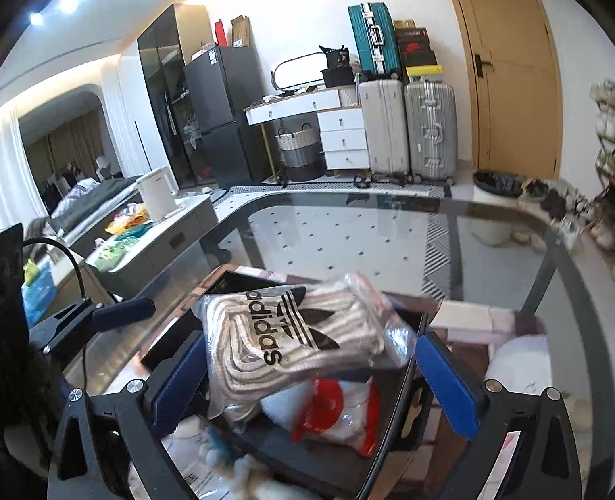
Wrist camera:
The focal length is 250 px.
Operator: does the spot at pixel 299,184 exceed 80 cm in distance from the camera
Robot: Yes
Operator: does the spot at pixel 200,436 exceed 6.2 cm in distance from the camera
Robot: Yes
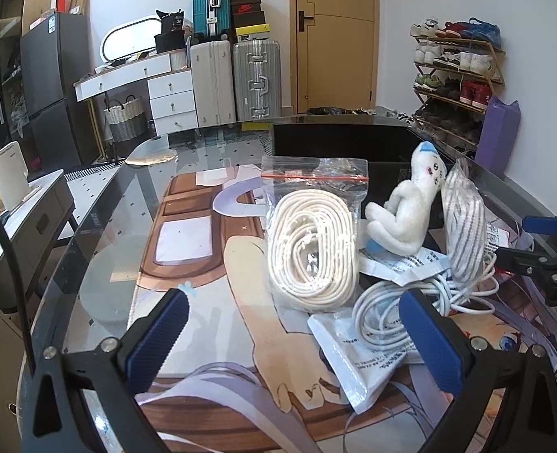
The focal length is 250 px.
Operator: does the spot at pixel 197,171 exceed 23 cm in distance from the camera
Robot: Yes
Operator: does the spot at pixel 264,7 exceed 75 cm in distance from the camera
Robot: Yes
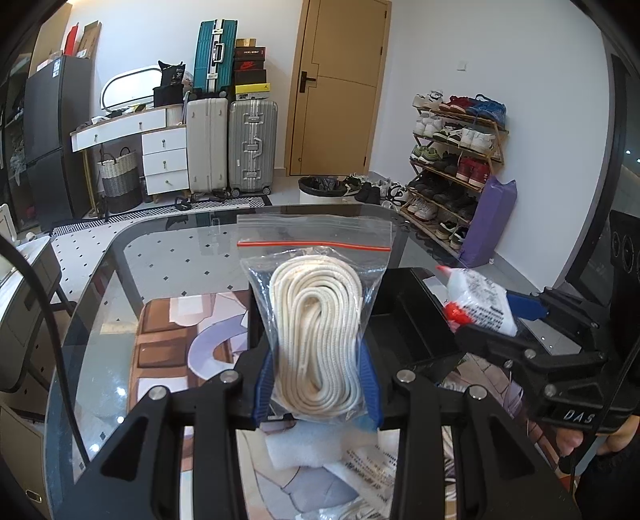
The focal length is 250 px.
Operator: does the spot at pixel 309,127 exceed 400 cm in distance from the camera
Robot: No
Operator: does the spot at pixel 484,229 exceed 300 cm in distance from the camera
Robot: No
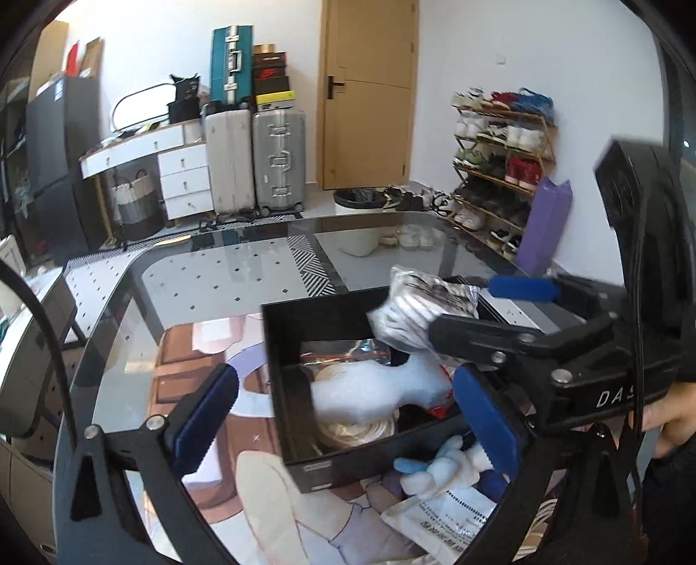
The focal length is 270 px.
Operator: does the spot at pixel 458,212 exceed 80 cm in distance from the camera
Robot: Yes
Operator: does the spot at pixel 548,435 exceed 9.1 cm in distance from the camera
Robot: No
